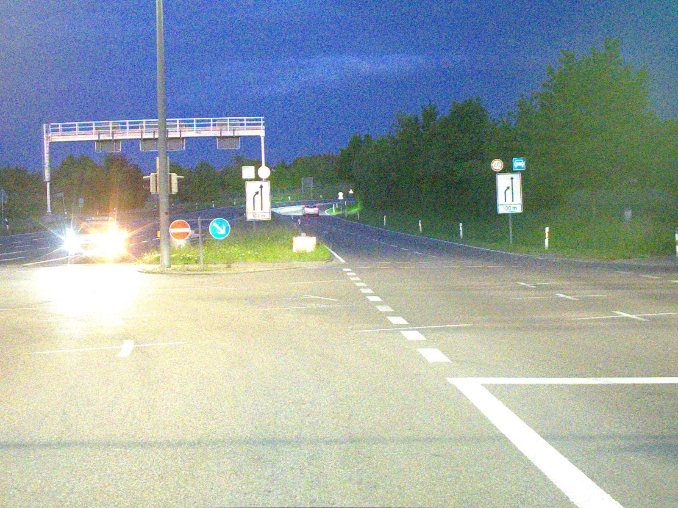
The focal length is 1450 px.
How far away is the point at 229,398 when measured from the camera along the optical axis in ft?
40.9

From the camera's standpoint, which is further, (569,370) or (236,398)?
(569,370)

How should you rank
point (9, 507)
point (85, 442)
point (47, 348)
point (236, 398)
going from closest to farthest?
1. point (9, 507)
2. point (85, 442)
3. point (236, 398)
4. point (47, 348)

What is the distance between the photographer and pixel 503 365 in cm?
1555

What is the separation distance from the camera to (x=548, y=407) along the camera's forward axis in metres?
12.0

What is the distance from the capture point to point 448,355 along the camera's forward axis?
1659 cm

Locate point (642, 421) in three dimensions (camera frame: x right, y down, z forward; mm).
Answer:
(2329, 1283, 11213)

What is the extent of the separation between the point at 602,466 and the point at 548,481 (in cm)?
69

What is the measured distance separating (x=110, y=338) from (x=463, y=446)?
9913mm

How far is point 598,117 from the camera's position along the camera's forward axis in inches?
2794

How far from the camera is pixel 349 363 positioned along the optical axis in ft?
52.0

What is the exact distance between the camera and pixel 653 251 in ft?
168

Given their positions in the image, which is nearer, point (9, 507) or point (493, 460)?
point (9, 507)

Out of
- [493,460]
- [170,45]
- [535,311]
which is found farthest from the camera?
[170,45]

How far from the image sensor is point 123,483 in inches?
336

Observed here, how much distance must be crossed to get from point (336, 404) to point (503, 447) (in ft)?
8.50

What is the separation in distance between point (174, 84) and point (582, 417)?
1322 inches

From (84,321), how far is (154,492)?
47.1 ft

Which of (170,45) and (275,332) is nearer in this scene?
(275,332)

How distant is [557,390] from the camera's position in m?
13.2

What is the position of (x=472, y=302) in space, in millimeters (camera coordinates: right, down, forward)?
(2495, 896, 27246)

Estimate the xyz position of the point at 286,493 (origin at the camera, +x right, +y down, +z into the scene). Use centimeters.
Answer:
(-30, 135, 821)

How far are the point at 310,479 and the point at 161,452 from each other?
147 cm
